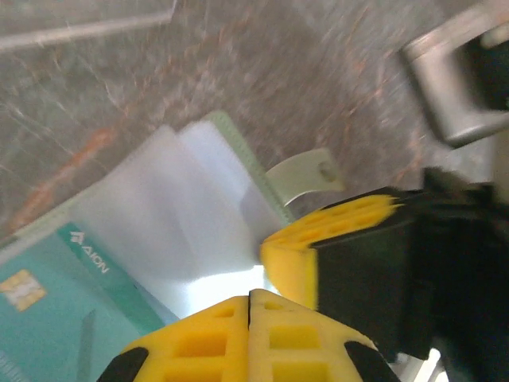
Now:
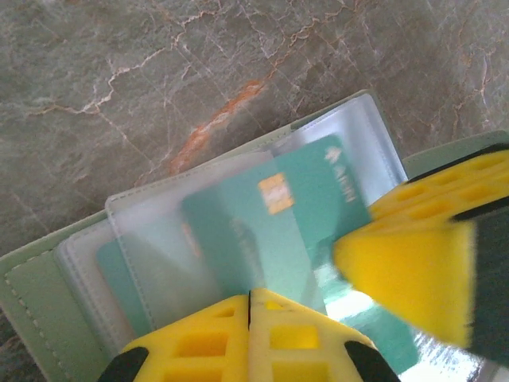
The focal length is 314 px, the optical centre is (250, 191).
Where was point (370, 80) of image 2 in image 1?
[241, 105]
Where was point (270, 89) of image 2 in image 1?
[121, 135]
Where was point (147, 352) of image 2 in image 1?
on the gripper
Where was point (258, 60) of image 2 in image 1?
[105, 109]
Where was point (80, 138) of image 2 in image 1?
out of view
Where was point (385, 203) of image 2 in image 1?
moved
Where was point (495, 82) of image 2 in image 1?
[393, 81]
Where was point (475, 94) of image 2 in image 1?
[369, 97]
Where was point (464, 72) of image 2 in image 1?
[356, 78]
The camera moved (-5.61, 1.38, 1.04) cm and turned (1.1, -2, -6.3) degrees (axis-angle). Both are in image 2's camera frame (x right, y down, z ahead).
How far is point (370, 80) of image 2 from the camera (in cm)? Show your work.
Same point in image 1: (241, 105)
Lens distortion: small
Without the rotation = (241, 105) rotated by (-1.1, 2, 6.3) degrees = (261, 112)
Parallax in x = 261 - 370 = -109 px
Pixels from centre = 261 - 250 = 11 px
Depth = (focal length * move right - pixels from centre * move ahead) / parallax = (314 * (-5.61) - 11 * 1.04) / (-109) = (-1761.54 - 11.44) / (-109) = -1772.98 / (-109) = 16.3 cm
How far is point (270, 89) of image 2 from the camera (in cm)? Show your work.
Same point in image 1: (121, 135)
Lens distortion: small
Without the rotation = (121, 135) rotated by (-1.1, 2, 6.3) degrees = (140, 129)
Parallax in x = 140 - 270 = -130 px
Pixels from centre = 140 - 250 = -110 px
Depth = (focal length * move right - pixels from centre * move ahead) / parallax = (314 * (-5.61) - (-110) * 1.04) / (-130) = (-1761.54 - (-114.4)) / (-130) = -1647.14 / (-130) = 12.7 cm
